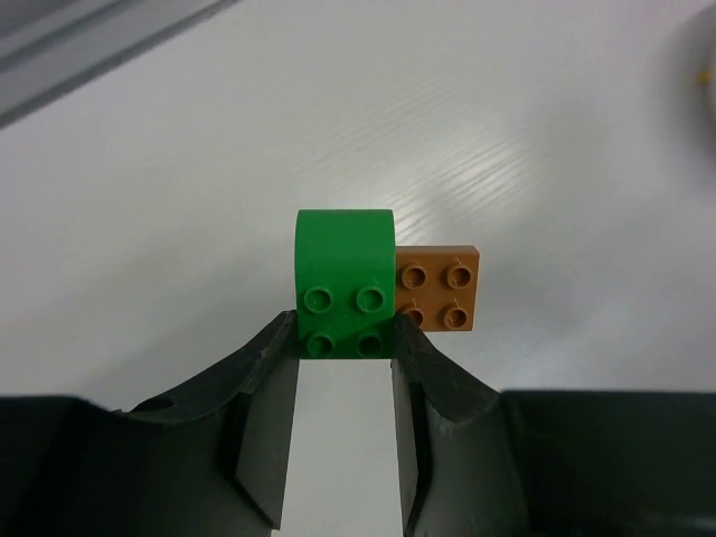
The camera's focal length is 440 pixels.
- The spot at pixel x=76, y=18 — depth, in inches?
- 11.0 inches
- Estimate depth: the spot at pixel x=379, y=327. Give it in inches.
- 5.4 inches
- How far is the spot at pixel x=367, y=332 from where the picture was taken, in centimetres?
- 13.7 centimetres
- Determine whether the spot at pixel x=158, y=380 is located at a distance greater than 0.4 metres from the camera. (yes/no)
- no
